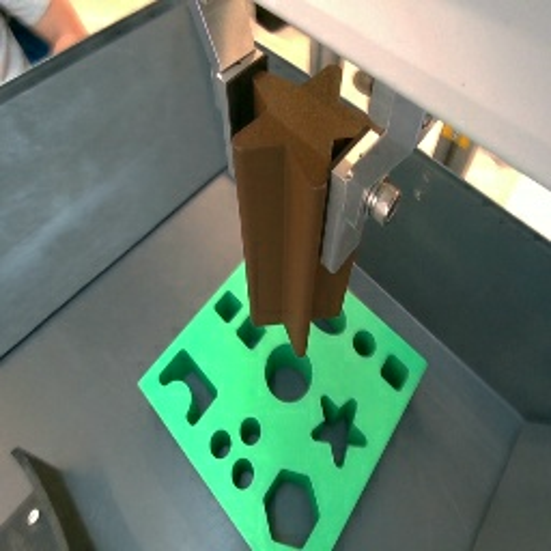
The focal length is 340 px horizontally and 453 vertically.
direct distance the board at column 192, row 366–the peg at column 280, row 216 (centimeters) ... 30
direct distance the point at column 218, row 41–the point at column 164, row 244 (centimeters) ... 41
direct distance the point at column 388, row 506–the point at column 239, row 373 (centimeters) ... 19
